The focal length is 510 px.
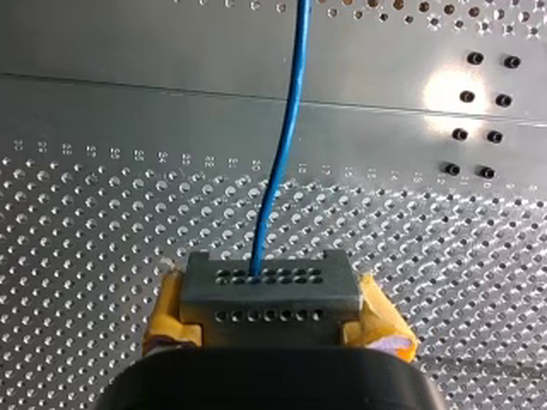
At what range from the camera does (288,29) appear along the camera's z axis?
0.411 meters

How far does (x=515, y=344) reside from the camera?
497 mm

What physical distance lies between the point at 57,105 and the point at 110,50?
2.51 inches

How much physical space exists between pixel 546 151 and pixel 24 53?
0.436 metres

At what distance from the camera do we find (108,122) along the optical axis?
42.7 centimetres

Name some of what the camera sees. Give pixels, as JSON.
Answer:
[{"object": "cable", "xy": [281, 146]}]

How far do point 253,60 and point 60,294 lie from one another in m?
0.275

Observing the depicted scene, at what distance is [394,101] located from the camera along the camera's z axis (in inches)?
16.92

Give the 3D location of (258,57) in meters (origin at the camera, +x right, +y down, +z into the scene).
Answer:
(-0.012, -0.118, 0.416)

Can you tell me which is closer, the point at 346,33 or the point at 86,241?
the point at 346,33

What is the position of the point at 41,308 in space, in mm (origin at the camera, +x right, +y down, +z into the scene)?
(-215, 96, 472)

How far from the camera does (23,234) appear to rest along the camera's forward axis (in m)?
0.452

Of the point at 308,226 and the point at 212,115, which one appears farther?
the point at 308,226

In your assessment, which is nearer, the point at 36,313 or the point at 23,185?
the point at 23,185

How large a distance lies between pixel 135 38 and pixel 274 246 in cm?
20.9

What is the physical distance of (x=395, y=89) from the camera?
1.401ft

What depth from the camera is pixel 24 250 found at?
0.456 m

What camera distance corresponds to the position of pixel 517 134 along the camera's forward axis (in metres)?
0.440
